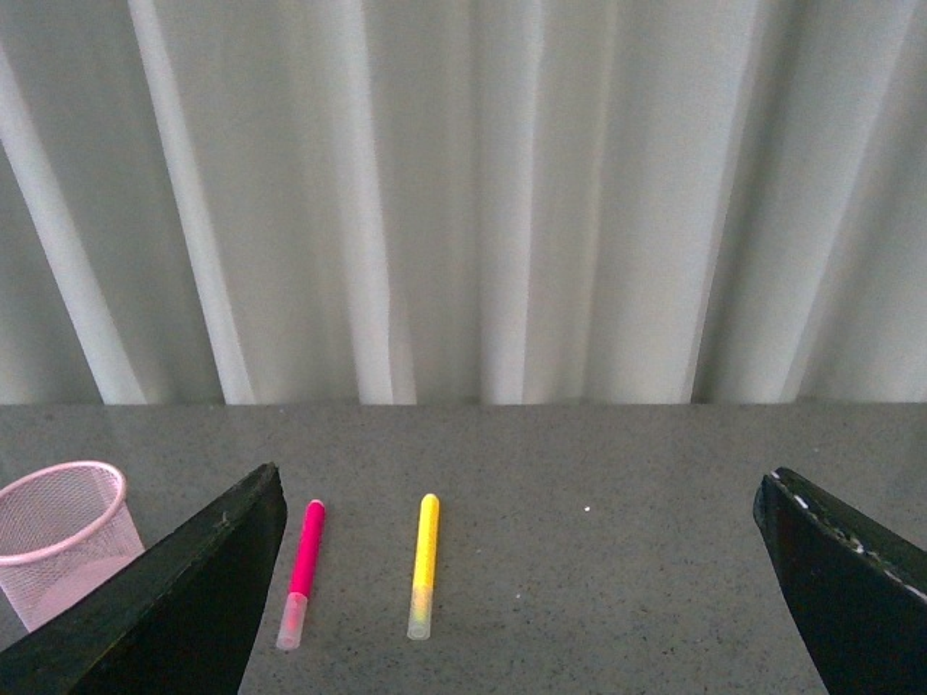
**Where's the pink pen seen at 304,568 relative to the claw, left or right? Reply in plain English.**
To grasp the pink pen seen at 304,568, the jaws have to slide left.

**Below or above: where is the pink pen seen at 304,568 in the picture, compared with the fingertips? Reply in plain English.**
The pink pen seen at 304,568 appears below the fingertips in the picture.

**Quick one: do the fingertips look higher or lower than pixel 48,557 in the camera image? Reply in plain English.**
In the camera image, the fingertips appear higher than pixel 48,557.

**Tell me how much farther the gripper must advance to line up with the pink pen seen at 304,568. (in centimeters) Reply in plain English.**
Along where the gripper points, the separation between its tips and the pink pen seen at 304,568 is 21.7 centimeters.

